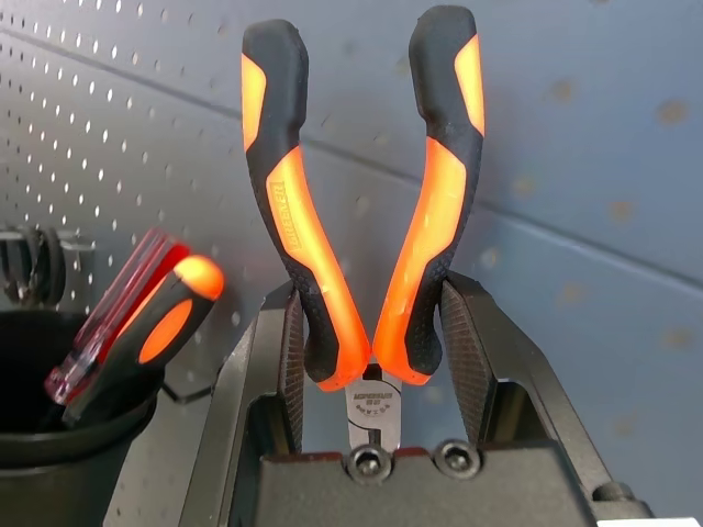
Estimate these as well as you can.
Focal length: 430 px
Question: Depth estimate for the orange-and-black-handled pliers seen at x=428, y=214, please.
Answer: 10 centimeters

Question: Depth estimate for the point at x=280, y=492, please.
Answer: 6 centimeters

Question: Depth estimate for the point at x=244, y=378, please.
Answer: 8 centimeters

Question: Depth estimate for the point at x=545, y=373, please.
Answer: 8 centimeters

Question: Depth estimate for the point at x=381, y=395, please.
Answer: 12 centimeters

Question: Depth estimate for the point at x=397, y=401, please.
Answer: 12 centimeters

